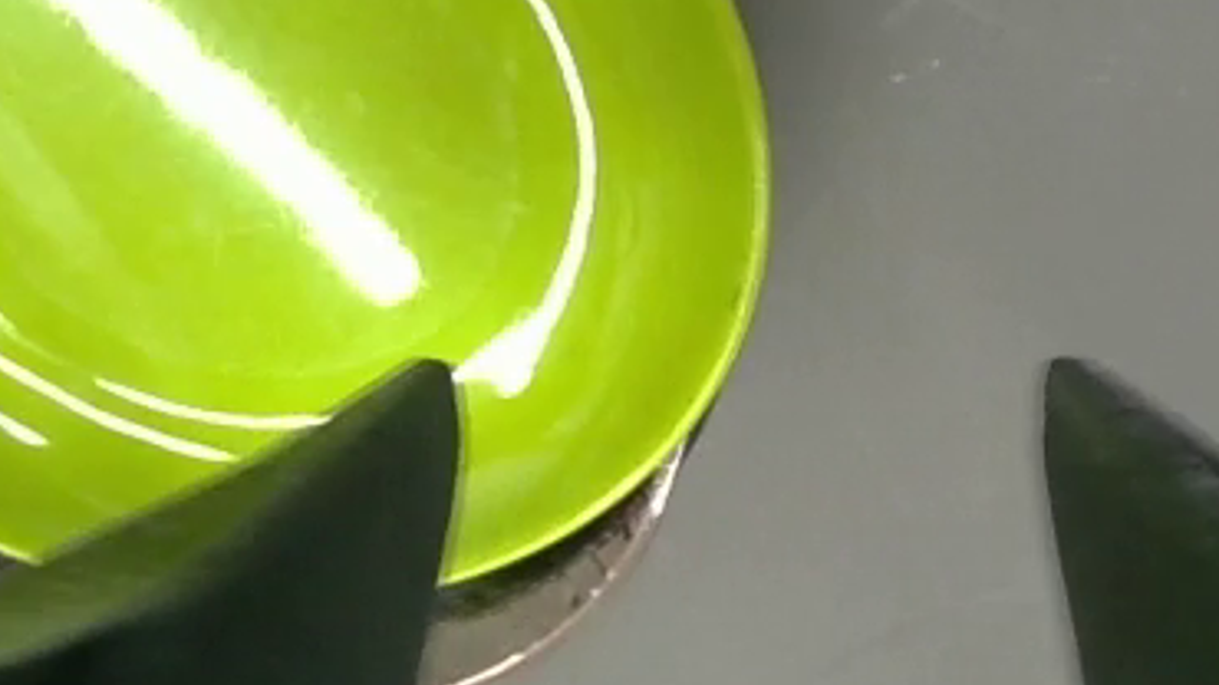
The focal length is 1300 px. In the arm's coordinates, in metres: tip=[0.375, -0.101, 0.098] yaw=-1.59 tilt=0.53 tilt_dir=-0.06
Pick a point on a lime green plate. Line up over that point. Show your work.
Lime green plate: at (228, 44)
Where the gripper would land: (745, 260)
Gap right in the image ≈ -0.073 m
Gap up in the image ≈ 0.031 m
Image right, in the arm's axes = (cos(yaw), sin(yaw)) = (cos(-1.59), sin(-1.59)) = (-0.019, -1.000)
Image up, in the arm's axes = (-sin(yaw), cos(yaw)) = (1.000, -0.019)
Move = gap right · image right + gap up · image up = -0.073 · (-0.019, -1.000) + 0.031 · (1.000, -0.019) = (0.032, 0.072) m
Goal = tip + move = (0.375, -0.101) + (0.032, 0.072) = (0.407, -0.029) m
Length of the move = √(0.032² + 0.072²) = 0.079 m
Already lined up (within 0.02 m)? 0.079 ≥ 0.02, so no
